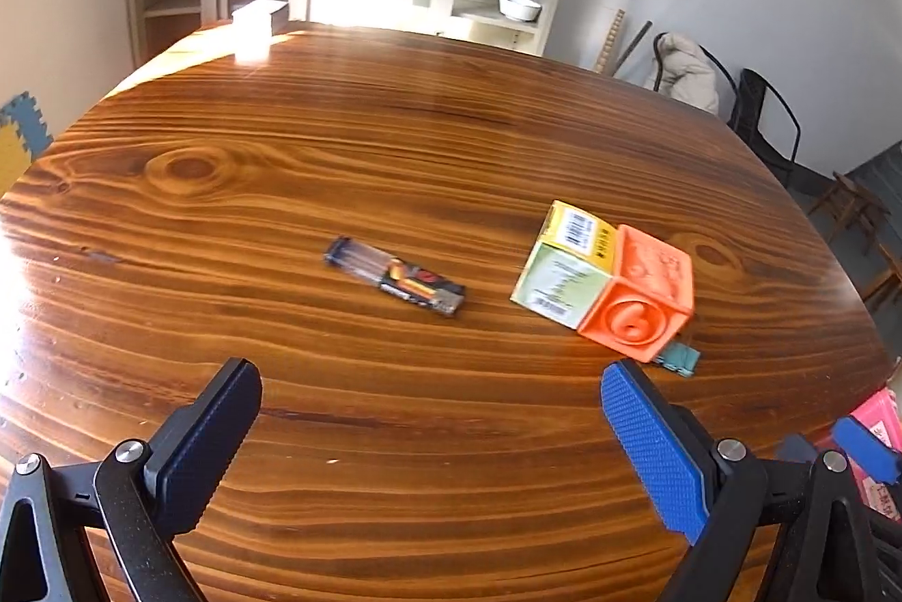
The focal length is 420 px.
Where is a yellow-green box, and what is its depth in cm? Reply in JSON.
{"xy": [564, 265], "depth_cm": 21.7}
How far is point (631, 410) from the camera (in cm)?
8.9
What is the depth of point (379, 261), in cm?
24.2
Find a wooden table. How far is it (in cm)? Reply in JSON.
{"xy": [356, 142], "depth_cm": 35.1}
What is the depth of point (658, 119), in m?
0.556
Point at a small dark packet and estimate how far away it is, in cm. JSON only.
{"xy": [395, 277], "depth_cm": 23.5}
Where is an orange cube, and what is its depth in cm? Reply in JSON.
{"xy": [642, 299], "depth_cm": 20.5}
